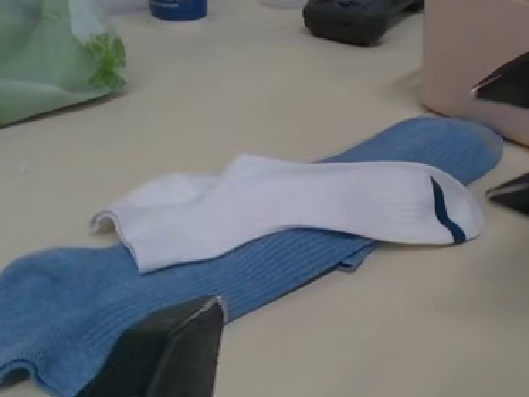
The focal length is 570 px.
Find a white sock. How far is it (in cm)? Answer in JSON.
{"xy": [182, 217], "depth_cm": 29.0}
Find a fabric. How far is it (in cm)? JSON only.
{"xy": [63, 305], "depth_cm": 23.9}
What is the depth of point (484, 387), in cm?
22.8
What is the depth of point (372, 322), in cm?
25.6
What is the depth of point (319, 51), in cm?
56.6
